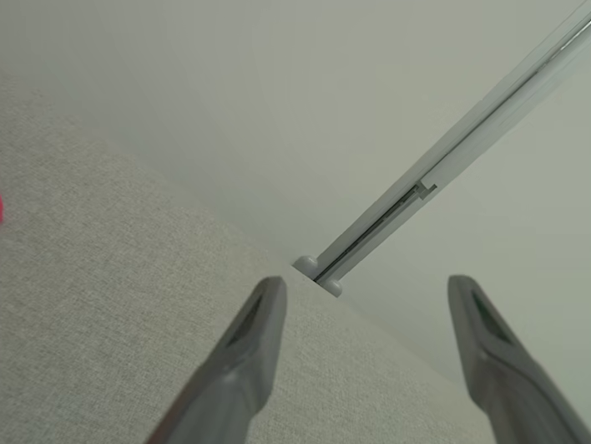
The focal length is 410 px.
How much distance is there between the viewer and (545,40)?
1.936ft

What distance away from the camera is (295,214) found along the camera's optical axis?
0.770 m

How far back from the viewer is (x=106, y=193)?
1.119ft

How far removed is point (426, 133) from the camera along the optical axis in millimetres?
678

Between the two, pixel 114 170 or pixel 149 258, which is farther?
pixel 114 170

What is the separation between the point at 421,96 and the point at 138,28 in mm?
432

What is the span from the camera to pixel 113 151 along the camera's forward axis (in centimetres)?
39.9

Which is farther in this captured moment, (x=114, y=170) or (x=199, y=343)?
(x=114, y=170)

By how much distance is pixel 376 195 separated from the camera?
0.737m

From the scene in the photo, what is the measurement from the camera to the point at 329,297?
46.3 centimetres

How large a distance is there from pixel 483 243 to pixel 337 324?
44.9 cm

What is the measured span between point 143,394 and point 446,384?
16.07 inches

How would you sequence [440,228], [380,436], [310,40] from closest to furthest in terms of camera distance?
[380,436] → [310,40] → [440,228]

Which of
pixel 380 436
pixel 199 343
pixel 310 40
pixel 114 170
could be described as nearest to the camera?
pixel 199 343

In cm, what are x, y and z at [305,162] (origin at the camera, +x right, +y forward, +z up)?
(1.9, 72.3, 10.2)

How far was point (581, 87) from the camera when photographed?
0.600 m

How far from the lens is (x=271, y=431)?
25.6 centimetres

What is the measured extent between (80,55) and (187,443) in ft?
2.430

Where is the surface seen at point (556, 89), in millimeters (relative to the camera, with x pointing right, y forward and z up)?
(419, 608, 219)

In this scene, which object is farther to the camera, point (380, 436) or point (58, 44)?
point (58, 44)

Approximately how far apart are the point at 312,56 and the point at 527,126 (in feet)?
1.207

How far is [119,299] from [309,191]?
50.8cm

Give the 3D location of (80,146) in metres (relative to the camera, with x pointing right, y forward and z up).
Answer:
(-0.171, 0.369, 0.060)
